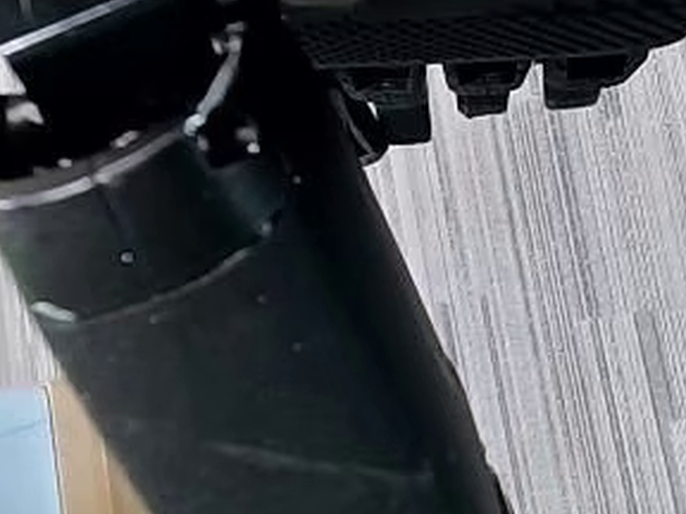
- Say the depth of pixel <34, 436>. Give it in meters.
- 1.423 meters
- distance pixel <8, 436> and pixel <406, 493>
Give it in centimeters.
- 149.3 centimeters
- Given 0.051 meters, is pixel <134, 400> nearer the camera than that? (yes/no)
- No
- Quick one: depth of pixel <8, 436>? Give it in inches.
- 55.0 inches
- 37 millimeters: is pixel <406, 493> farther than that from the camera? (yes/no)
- Yes
